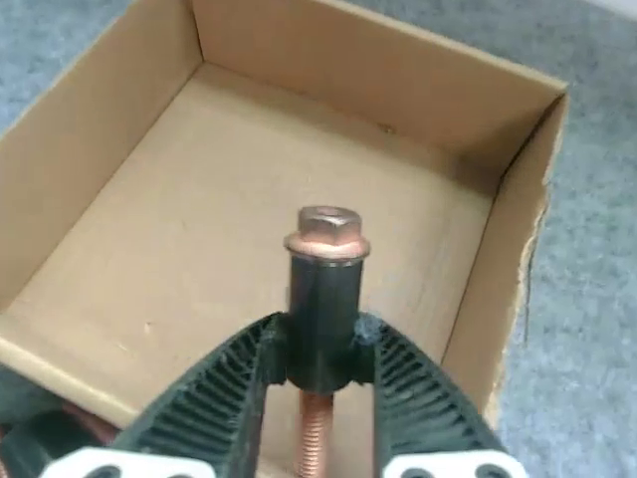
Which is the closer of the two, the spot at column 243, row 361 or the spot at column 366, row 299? the spot at column 243, row 361
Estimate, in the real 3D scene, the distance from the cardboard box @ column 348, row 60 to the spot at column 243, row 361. 13.0 cm
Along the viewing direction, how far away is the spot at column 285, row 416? 15.2 cm
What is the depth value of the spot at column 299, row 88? 20.6 cm
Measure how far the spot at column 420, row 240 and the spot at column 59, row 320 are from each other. 13.9 cm
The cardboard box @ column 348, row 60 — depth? 18.0 cm
